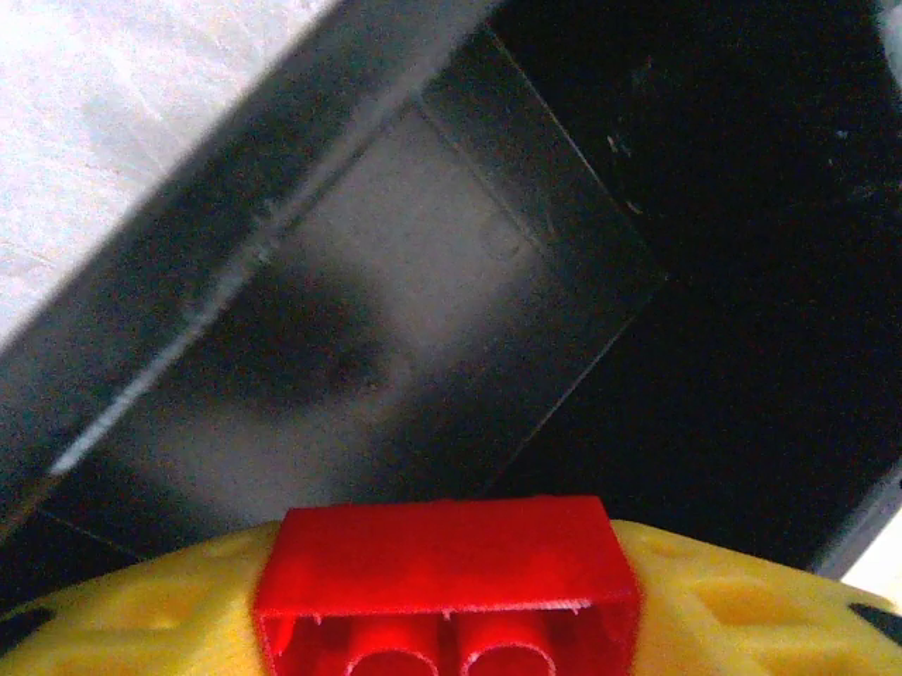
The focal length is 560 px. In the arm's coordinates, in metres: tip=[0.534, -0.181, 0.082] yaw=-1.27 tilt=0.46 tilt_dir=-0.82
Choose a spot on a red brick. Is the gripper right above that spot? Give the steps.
Red brick: pixel (444, 564)
Where the gripper would land: (447, 549)
Offset right in the picture ~ -0.008 m
Offset up in the picture ~ 0.013 m, ignoring height (the point only appears below the landing spot because of the viewpoint)
Picture right, in the arm's axes = (cos(yaw), sin(yaw)) = (cos(-1.27), sin(-1.27)) = (0.296, -0.955)
Picture up, in the arm's axes = (-sin(yaw), cos(yaw)) = (0.955, 0.296)
Move = offset right * picture right + offset up * picture up = -0.008 * (0.296, -0.955) + 0.013 * (0.955, 0.296) = (0.010, 0.011) m
New position = tip + move = (0.534, -0.181) + (0.010, 0.011) = (0.544, -0.170) m
Length of the move = sqrt(0.010**2 + 0.011**2) = 0.015 m
Lined up (within 0.02 m)? 0.015 < 0.02, so yes
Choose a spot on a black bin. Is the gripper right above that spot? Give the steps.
Black bin: pixel (353, 324)
Where the gripper would land: (447, 549)
Offset right in the picture ~ 0.000 m
Offset up in the picture ~ 0.028 m
Picture right, in the arm's axes = (cos(yaw), sin(yaw)) = (cos(-1.27), sin(-1.27)) = (0.296, -0.955)
Picture up, in the arm's axes = (-sin(yaw), cos(yaw)) = (0.955, 0.296)
Move = offset right * picture right + offset up * picture up = 0.000 * (0.296, -0.955) + 0.028 * (0.955, 0.296) = (0.027, 0.008) m
New position = tip + move = (0.534, -0.181) + (0.027, 0.008) = (0.561, -0.173) m
Length of the move = sqrt(0.027**2 + 0.008**2) = 0.028 m
Lined up (within 0.02 m)? 0.028 >= 0.02, so no
